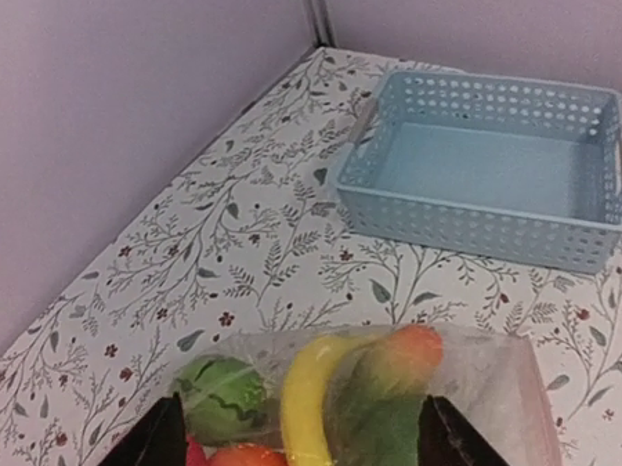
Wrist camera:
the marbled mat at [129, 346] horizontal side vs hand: Not in this picture.
